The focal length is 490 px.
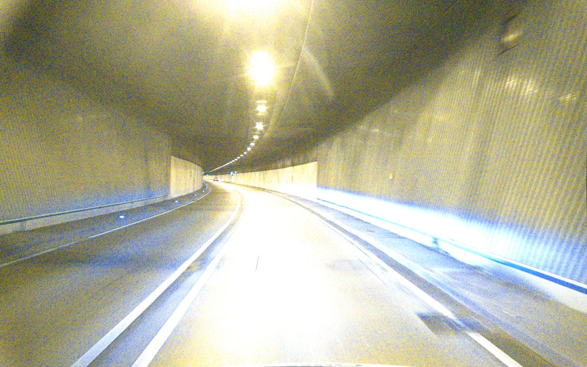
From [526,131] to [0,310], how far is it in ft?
23.2

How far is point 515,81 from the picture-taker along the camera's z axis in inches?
283

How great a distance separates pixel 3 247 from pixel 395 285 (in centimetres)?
765

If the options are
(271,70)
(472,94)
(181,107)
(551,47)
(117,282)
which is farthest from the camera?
(181,107)

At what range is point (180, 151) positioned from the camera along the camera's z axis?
3627 cm

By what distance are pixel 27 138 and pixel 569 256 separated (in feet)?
37.7

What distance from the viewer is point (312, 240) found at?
1263cm

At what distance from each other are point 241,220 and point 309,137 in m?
19.2

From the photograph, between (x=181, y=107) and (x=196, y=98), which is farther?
(x=181, y=107)

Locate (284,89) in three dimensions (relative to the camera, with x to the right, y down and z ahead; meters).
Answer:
(-0.54, -3.42, 19.50)

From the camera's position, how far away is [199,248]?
11098mm

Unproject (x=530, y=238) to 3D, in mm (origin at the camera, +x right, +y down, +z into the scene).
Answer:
(3120, 746, 6636)

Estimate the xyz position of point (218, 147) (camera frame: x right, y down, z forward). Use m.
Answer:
(-9.14, -3.64, 56.49)

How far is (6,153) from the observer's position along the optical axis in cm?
1091

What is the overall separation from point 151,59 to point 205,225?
5408mm

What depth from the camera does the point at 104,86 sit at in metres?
17.2

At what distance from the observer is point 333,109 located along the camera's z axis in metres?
24.1

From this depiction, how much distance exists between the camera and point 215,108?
79.0 ft

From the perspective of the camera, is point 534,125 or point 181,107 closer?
point 534,125

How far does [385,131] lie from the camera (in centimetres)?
1544

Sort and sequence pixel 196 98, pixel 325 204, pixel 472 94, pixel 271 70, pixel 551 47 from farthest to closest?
pixel 325 204
pixel 196 98
pixel 271 70
pixel 472 94
pixel 551 47

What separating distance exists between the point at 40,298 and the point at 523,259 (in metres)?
6.48

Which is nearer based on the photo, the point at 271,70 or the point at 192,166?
the point at 271,70
